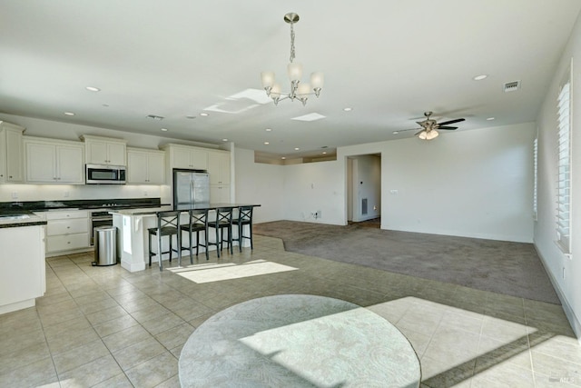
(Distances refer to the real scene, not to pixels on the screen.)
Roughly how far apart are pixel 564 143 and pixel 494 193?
4145 millimetres

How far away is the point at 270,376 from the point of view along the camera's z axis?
1.27 metres

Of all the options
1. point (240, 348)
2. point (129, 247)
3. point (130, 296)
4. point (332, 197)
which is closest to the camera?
point (240, 348)

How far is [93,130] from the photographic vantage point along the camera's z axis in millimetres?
6039

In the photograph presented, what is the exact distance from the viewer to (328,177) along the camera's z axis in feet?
31.9

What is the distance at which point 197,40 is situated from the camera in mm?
2580

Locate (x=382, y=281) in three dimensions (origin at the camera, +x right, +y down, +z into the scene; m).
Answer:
(1.32, 1.25, 3.74)

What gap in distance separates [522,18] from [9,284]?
5.68 m

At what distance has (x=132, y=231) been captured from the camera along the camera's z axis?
14.1 ft

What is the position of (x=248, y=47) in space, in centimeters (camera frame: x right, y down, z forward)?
(-44, -151, 271)

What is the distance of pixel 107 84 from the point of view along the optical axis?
3.59 metres

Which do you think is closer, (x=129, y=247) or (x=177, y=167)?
(x=129, y=247)

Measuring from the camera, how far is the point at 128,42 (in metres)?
2.61

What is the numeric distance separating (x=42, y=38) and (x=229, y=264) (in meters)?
3.69

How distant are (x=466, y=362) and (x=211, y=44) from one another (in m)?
3.59

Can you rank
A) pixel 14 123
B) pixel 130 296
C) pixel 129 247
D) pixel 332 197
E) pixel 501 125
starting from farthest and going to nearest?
pixel 332 197 > pixel 501 125 > pixel 14 123 > pixel 129 247 > pixel 130 296

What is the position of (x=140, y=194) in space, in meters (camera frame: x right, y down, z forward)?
(-3.83, 0.00, 6.68)

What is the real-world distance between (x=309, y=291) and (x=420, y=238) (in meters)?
4.64

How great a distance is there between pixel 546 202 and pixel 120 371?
586cm

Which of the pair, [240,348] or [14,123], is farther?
[14,123]

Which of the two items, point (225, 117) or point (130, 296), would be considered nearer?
point (130, 296)

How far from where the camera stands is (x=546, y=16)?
2.30m

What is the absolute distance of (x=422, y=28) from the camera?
2.42m
